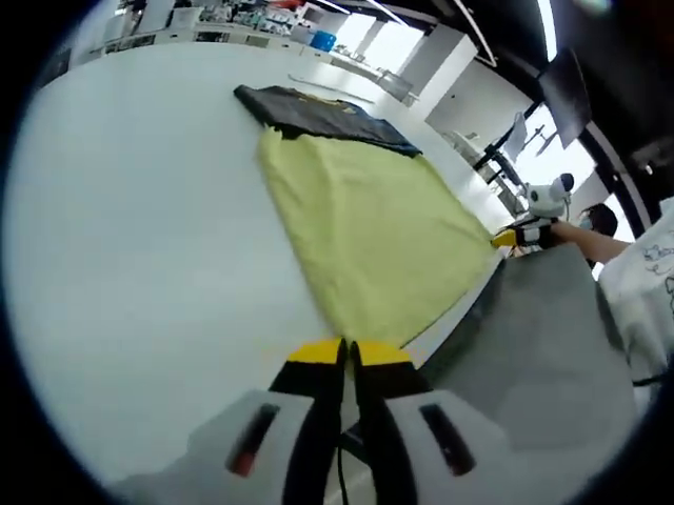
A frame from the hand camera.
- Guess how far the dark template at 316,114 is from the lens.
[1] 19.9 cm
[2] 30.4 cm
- 2
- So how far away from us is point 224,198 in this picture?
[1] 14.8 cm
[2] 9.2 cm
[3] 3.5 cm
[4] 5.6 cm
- 1
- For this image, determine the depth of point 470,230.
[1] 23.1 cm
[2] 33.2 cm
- 2
